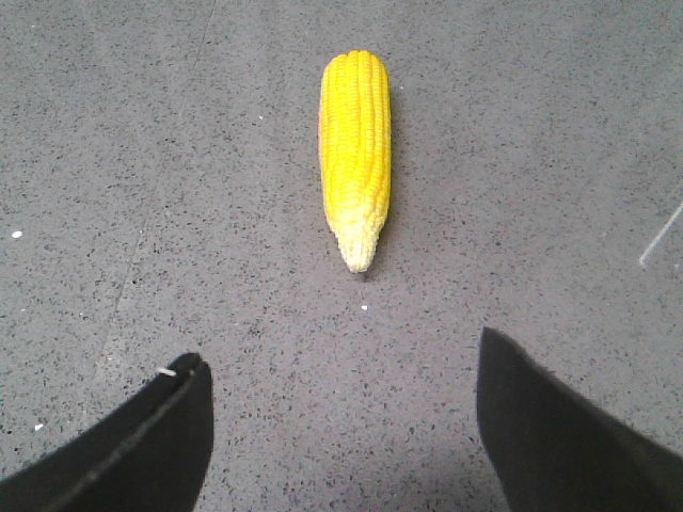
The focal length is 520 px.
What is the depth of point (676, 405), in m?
0.289
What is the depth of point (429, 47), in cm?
47.4
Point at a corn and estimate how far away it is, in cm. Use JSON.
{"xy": [354, 136], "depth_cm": 34.3}
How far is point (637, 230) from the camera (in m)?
0.359
